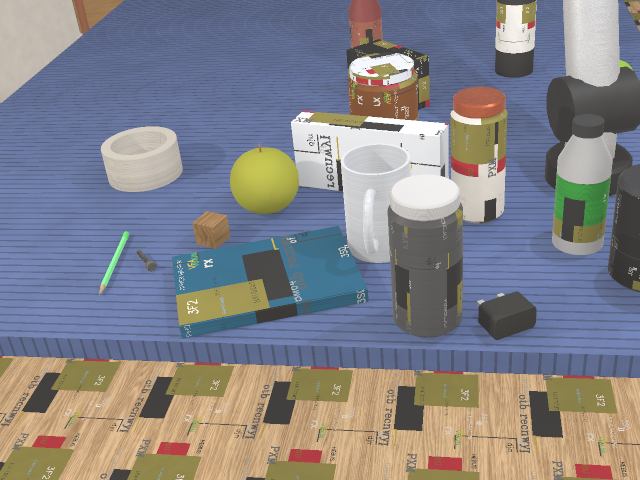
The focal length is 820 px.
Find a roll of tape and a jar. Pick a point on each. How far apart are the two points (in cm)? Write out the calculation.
Roll of tape: at (144, 165), depth ~ 106.4 cm
Jar: at (479, 152), depth ~ 88.7 cm
Offset across the image ~ 39.9 cm
Depth offset = 106.4 - 88.7 = 17.7 cm
Straight-line distance = sqrt(offset across the image**2 + depth offset**2) = sqrt(39.9**2 + 17.7**2) = 43.6 cm
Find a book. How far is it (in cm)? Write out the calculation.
Location: (265, 281)
Opposite edges: (176, 297), (355, 262)
Apparent size = sqrt((355 - 176)**2 + (297 - 262)**2) = 182 px
Physical size ~ 18.9 cm
Depth = focal length * physical size / apparent size = 820 * 18.9 / 182 = 85.2 cm
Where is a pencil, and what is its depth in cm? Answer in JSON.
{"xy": [114, 262], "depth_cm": 92.8}
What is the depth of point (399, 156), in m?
0.89
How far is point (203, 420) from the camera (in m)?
2.01
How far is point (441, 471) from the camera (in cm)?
180.7
